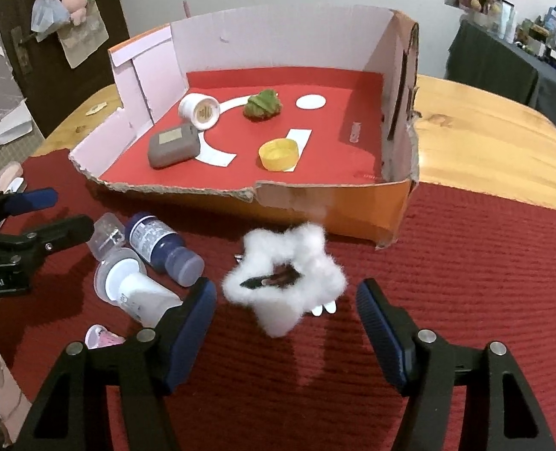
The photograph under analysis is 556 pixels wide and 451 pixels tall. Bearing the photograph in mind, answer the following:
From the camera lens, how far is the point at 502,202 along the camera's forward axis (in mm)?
160

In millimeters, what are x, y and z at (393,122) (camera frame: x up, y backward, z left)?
(89, -202, -100)

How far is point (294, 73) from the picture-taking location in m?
0.271

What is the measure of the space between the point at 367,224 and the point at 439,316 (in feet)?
0.227

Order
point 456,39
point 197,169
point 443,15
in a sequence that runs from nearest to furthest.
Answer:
point 197,169 → point 443,15 → point 456,39

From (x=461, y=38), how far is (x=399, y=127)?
1.165 m

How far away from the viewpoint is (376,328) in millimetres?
84

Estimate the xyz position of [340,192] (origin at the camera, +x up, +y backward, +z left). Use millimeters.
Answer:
(14, -114, -28)

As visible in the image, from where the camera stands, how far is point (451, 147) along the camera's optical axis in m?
0.210

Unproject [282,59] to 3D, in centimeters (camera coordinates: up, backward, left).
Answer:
(19.3, -26.3, -0.5)

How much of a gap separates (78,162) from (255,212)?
7.52 inches

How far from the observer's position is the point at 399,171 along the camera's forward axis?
0.498 feet

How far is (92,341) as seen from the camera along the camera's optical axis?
117 mm

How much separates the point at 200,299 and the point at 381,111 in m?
0.244

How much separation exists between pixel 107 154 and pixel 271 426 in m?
0.277

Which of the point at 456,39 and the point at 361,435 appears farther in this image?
the point at 456,39

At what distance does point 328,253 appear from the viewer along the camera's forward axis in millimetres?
156

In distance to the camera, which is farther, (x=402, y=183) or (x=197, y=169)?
(x=197, y=169)

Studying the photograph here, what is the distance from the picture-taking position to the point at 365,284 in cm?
10.1

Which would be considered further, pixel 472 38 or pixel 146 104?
pixel 472 38

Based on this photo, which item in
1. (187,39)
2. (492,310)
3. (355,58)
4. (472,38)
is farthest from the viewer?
(472,38)

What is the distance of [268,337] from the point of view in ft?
0.425

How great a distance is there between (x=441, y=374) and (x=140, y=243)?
161 millimetres
